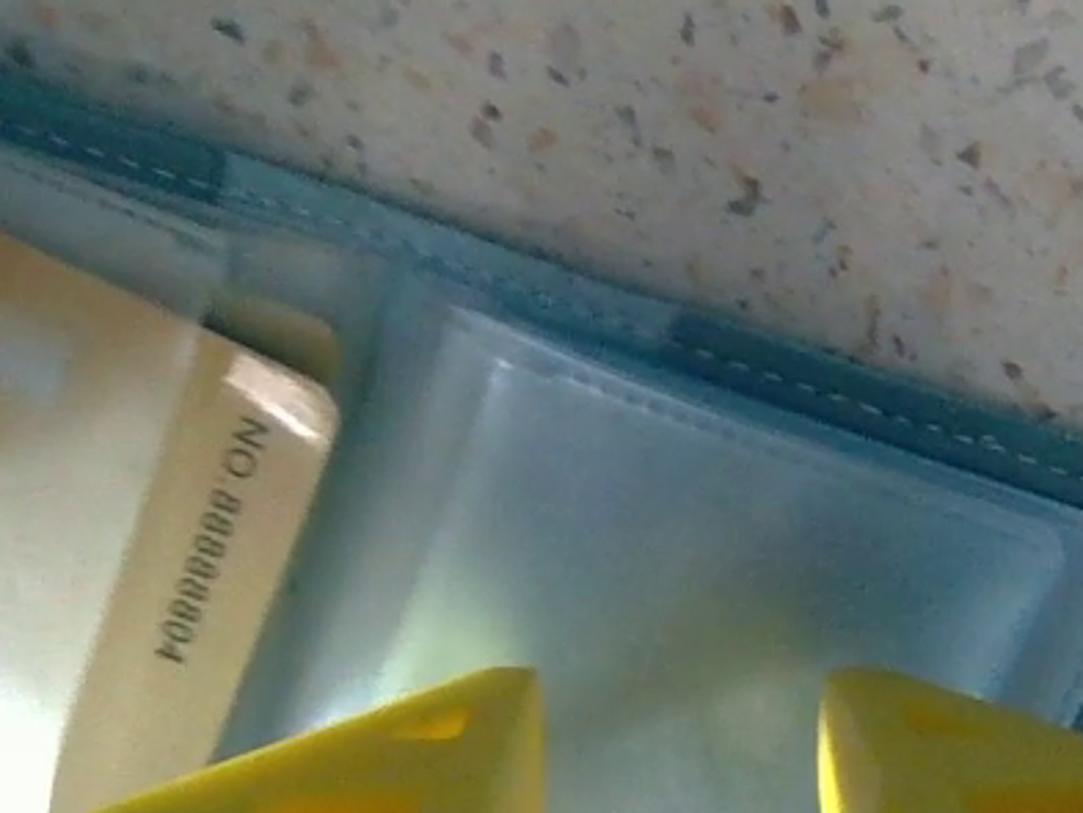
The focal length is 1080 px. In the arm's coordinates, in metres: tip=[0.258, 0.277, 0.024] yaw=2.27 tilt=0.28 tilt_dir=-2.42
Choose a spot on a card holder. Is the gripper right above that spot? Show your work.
Card holder: at (885, 453)
Where the gripper would land: (681, 665)
Error right in the image ≈ 0.020 m
Error up in the image ≈ 0.020 m
Image right, in the arm's axes = (cos(yaw), sin(yaw)) = (cos(2.27), sin(2.27)) = (-0.644, 0.765)
Image up, in the arm's axes = (-sin(yaw), cos(yaw)) = (-0.765, -0.644)
Move = error right × image right + error up × image up = 0.020 × (-0.644, 0.765) + 0.020 × (-0.765, -0.644) = (-0.028, 0.002) m
Target = tip + move = (0.258, 0.277) + (-0.028, 0.002) = (0.230, 0.279) m
Length of the move = √((-0.028)² + 0.002²) = 0.028 m
Lined up (within 0.02 m)? 0.028 ≥ 0.02, so no
